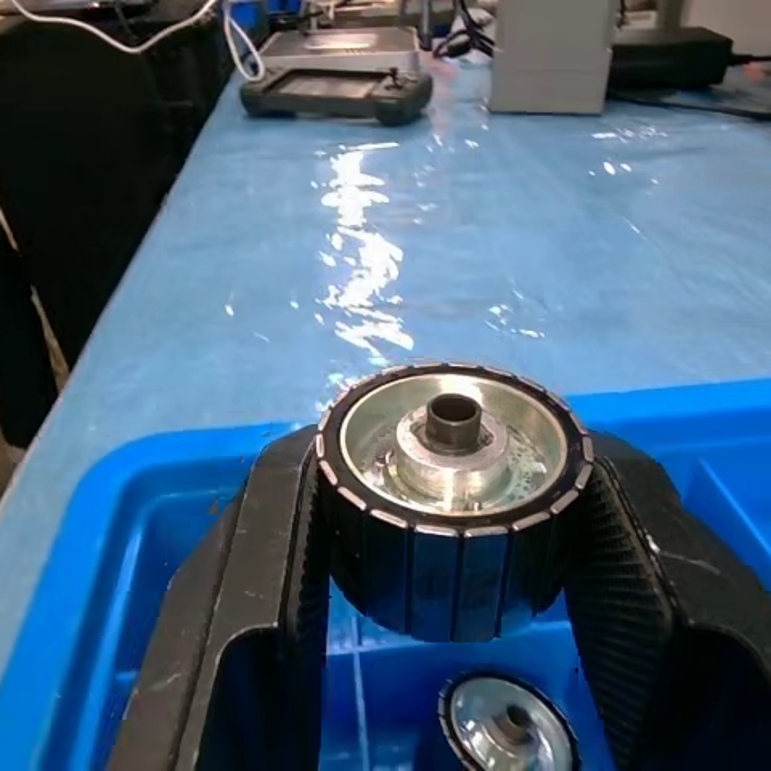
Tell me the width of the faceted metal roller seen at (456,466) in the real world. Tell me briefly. Close to 0.030 m.
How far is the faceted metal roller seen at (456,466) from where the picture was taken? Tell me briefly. I'd estimate 0.078 m.
